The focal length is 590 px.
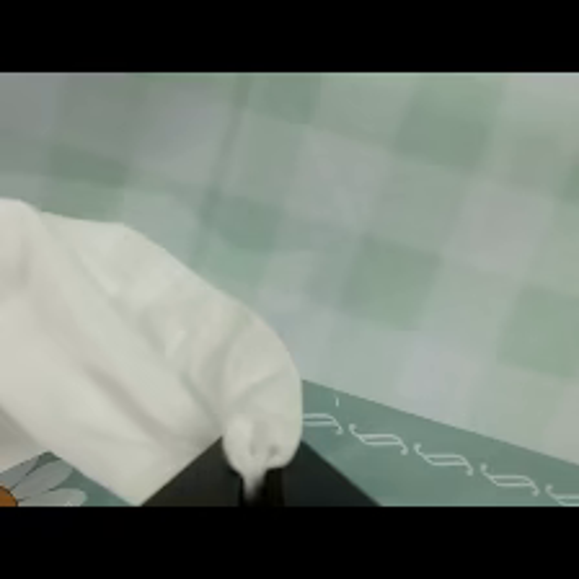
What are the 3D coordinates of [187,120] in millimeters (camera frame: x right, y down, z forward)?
(-30, -97, 282)

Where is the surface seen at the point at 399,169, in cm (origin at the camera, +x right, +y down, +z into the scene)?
(6.9, -7.2, 27.7)

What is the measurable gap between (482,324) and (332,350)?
74 millimetres

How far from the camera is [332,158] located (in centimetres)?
27.9

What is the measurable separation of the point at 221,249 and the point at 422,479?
0.160 meters

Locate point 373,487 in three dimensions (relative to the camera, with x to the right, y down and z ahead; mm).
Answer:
(65, 88, 317)

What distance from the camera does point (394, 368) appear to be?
0.301 metres

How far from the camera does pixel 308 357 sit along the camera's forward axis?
0.305 m

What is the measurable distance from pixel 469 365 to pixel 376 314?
0.174ft

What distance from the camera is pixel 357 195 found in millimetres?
282

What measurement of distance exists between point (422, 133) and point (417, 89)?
1.9cm

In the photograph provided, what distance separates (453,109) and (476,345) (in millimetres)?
112

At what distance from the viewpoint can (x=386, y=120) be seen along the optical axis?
10.69 inches

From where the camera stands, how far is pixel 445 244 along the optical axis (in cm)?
28.2

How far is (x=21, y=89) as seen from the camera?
288 mm

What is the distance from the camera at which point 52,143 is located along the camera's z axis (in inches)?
11.54

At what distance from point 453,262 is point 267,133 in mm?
108

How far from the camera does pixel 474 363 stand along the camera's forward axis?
295 millimetres
